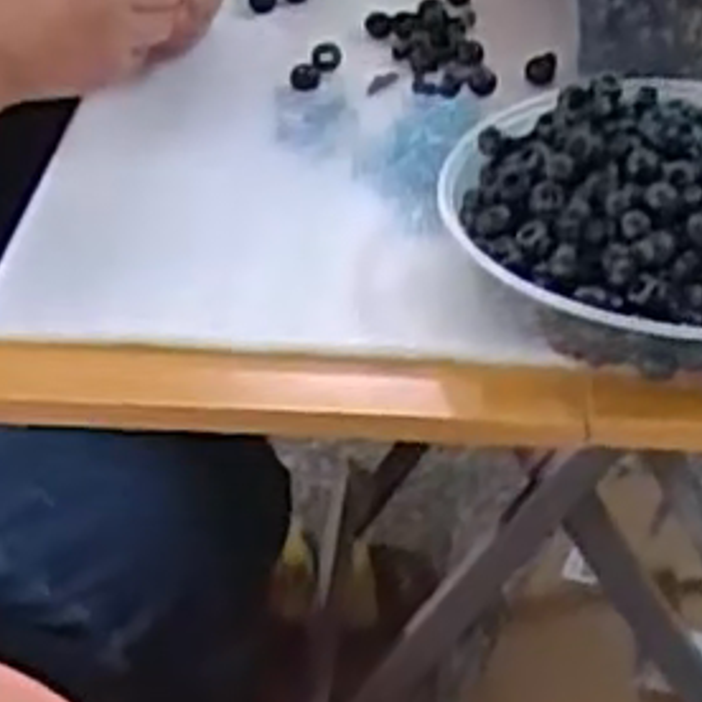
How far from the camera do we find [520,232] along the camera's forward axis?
71.4 centimetres

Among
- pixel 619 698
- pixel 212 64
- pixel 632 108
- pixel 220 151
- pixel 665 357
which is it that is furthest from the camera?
pixel 619 698

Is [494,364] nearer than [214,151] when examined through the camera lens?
Yes

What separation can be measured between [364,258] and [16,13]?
0.725 feet

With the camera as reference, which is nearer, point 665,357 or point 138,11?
point 665,357

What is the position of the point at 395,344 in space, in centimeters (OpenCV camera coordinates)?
(2.1, -0.3, 72.3)

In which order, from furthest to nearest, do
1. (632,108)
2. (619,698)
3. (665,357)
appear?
(619,698) → (632,108) → (665,357)

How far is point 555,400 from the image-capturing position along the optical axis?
27.75 inches

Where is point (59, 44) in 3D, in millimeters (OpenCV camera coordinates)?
(-153, -161, 826)

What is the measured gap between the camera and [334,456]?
4.679 feet

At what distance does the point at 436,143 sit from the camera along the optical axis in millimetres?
827

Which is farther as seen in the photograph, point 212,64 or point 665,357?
point 212,64

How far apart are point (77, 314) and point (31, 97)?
0.444ft

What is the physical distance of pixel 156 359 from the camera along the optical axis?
28.44 inches

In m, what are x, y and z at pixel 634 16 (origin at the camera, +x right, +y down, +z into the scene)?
(0.165, -0.194, 0.900)

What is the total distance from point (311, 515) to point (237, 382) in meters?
0.783

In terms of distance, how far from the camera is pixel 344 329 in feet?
2.420

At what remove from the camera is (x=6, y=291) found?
0.787 m

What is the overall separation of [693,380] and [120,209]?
1.119 feet

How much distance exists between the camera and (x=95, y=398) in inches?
27.76

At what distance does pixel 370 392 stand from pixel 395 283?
0.248ft

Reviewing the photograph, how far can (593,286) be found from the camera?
0.680 meters

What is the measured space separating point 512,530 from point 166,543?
237 mm
